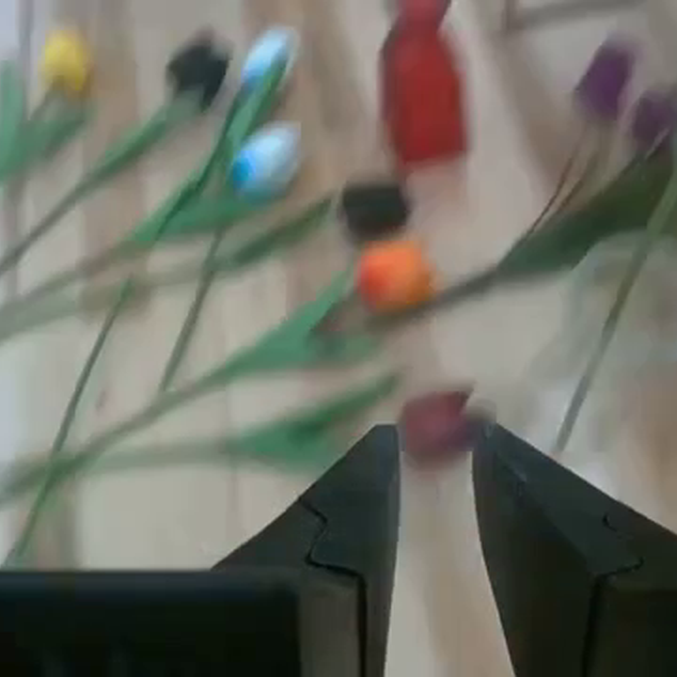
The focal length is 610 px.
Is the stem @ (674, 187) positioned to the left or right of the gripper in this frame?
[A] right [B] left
A
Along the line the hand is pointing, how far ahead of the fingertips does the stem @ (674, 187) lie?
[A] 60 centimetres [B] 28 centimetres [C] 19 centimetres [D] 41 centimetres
B
